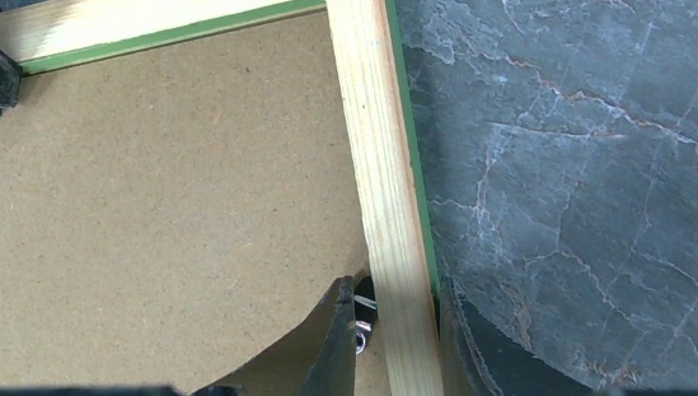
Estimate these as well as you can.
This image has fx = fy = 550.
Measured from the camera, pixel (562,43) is 5.8 in away.
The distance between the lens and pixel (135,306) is 6.7 in.
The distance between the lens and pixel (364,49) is 5.5 in.
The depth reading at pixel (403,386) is 5.7 in.
